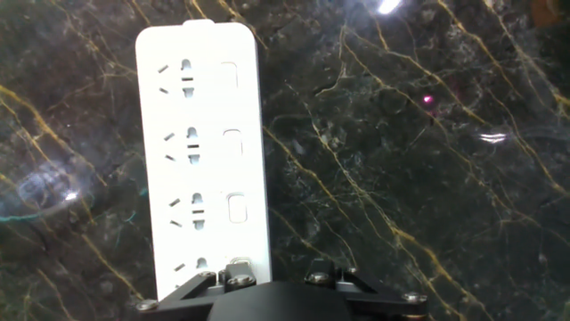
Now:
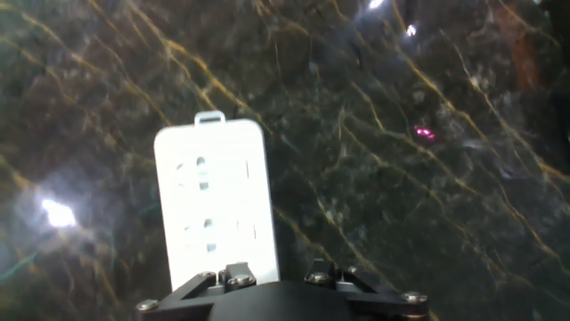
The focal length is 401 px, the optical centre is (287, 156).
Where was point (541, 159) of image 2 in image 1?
[556, 89]
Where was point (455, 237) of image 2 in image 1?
[459, 170]
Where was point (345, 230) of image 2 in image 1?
[340, 156]
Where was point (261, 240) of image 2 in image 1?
[249, 156]
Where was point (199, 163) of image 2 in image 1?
[184, 67]
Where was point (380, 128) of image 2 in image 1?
[385, 48]
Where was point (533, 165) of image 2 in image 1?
[548, 96]
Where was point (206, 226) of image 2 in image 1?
[190, 137]
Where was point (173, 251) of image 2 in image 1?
[153, 163]
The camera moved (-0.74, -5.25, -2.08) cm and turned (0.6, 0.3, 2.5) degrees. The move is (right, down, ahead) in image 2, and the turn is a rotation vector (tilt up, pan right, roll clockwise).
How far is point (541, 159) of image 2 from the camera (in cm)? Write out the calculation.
In image 1: (556, 89)
Lens distortion: small
Without the rotation = (556, 89) rotated by (-0.6, -0.3, -2.5) degrees = (549, 82)
Disparity in y = 82 − 159 = -77 px
Pixels from centre = 82 − 156 = -74 px
Depth = (focal length × move down − pixels from centre × move ahead) / disparity = (401 × (-5.25) − (-74) × (-2.08)) / (-77) = (-2105.25 − 153.92) / (-77) = -2259.17 / (-77) = 29.3 cm
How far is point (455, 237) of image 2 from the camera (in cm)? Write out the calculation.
In image 1: (459, 170)
Lens distortion: small
Without the rotation = (459, 170) rotated by (-0.6, -0.3, -2.5) degrees = (457, 167)
Disparity in y = 167 − 237 = -70 px
Pixels from centre = 167 − 156 = 11 px
Depth = (focal length × move down − pixels from centre × move ahead) / disparity = (401 × (-5.25) − 11 × (-2.08)) / (-70) = (-2105.25 − (-22.88)) / (-70) = -2082.37 / (-70) = 29.7 cm
